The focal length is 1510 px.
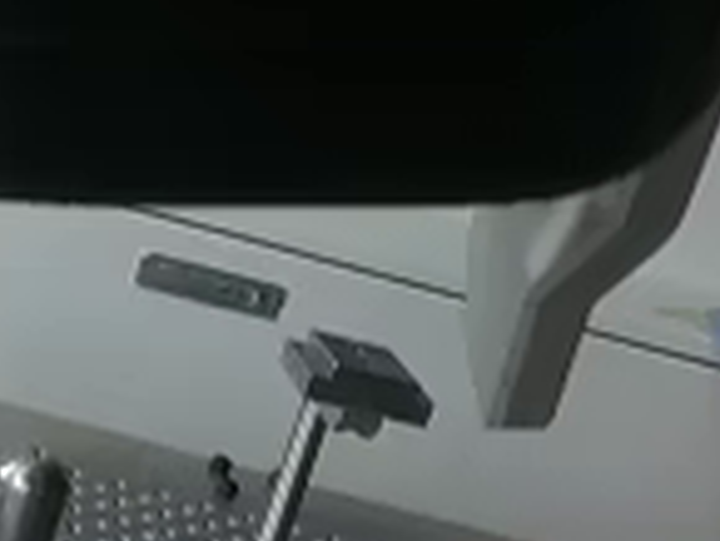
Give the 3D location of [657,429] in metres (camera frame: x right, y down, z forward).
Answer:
(0.234, 0.128, 1.262)

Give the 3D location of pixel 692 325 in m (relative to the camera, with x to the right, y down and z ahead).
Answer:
(0.262, 0.045, 1.272)

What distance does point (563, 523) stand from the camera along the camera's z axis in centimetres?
126.9

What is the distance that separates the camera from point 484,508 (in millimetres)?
1254

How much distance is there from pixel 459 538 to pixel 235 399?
48.4 centimetres

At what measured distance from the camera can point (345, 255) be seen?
1189 millimetres

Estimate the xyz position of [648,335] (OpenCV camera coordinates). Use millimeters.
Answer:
(224, 52, 1249)

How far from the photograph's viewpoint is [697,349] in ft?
4.122

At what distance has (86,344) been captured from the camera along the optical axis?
1168 mm

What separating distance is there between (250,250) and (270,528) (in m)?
0.617

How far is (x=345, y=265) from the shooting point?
119.1 cm

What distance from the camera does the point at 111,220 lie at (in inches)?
45.24

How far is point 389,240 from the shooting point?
118.7cm

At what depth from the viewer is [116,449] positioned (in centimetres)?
69.2
